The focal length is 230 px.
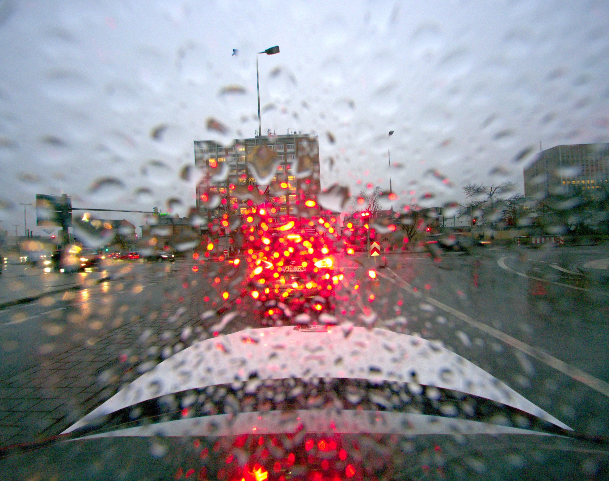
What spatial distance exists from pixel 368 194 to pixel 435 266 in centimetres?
500

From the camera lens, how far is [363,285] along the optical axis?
40.6 ft

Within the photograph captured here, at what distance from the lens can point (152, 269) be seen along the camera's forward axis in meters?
52.7

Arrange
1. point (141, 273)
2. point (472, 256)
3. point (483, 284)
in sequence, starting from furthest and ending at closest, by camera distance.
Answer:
point (141, 273) > point (472, 256) > point (483, 284)

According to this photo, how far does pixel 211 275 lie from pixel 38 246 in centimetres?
5756

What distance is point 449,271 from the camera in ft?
32.6

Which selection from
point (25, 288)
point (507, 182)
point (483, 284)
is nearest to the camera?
point (483, 284)

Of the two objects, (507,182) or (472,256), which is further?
(507,182)

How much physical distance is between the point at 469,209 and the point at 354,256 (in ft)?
61.7

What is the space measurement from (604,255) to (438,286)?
12.4 m

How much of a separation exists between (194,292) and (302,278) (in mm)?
3570

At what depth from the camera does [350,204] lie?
15.8 meters

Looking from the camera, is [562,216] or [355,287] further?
[562,216]

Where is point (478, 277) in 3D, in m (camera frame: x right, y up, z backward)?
(6.28, -1.41, -8.44)

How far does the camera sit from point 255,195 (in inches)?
498

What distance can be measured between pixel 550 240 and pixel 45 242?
92.1 meters

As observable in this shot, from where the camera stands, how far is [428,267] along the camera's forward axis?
11470mm

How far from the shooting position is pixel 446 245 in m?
17.6

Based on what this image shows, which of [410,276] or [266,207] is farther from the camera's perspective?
[266,207]

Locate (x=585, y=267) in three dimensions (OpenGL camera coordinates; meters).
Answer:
(11.38, -1.14, -9.38)

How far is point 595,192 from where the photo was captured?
164 feet

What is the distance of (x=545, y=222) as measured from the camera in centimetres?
4430

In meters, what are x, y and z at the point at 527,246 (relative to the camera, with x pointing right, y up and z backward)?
(22.28, -0.68, -23.20)
